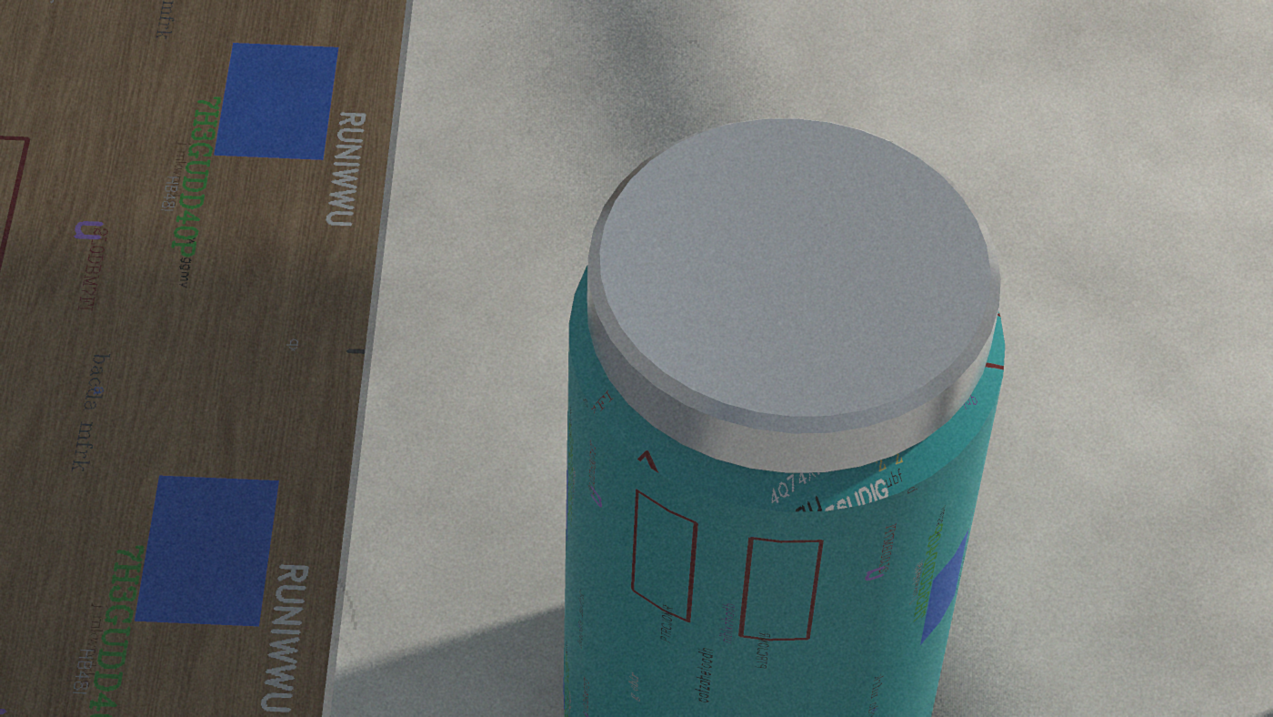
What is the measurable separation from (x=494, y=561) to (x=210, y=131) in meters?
1.055

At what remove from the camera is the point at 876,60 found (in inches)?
28.56

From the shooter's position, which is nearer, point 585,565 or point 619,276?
point 619,276

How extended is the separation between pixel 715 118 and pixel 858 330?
0.242 m

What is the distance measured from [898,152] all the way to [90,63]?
1.237 metres

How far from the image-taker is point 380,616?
0.615m

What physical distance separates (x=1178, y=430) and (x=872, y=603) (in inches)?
6.75

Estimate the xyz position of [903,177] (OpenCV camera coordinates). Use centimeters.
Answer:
(4.7, -3.2, 49.9)

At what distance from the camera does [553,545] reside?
0.628 m

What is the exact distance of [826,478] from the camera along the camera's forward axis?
1.565ft

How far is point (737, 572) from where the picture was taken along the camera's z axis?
0.493m

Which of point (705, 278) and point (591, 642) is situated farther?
point (591, 642)

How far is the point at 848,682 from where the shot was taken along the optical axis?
0.525 meters

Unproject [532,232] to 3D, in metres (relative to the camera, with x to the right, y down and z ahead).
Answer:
(-0.025, -0.031, 0.686)

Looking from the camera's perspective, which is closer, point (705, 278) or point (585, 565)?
point (705, 278)

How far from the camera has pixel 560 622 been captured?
2.019 ft

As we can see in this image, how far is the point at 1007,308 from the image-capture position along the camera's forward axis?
2.214 feet
